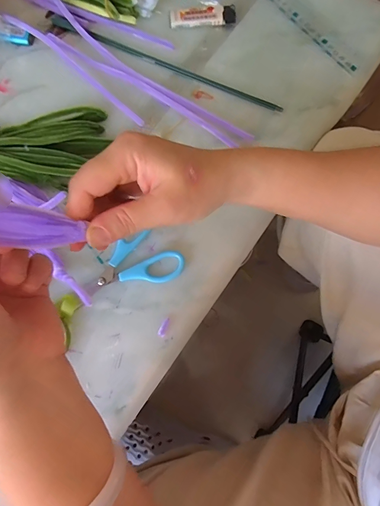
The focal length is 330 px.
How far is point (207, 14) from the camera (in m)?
0.385
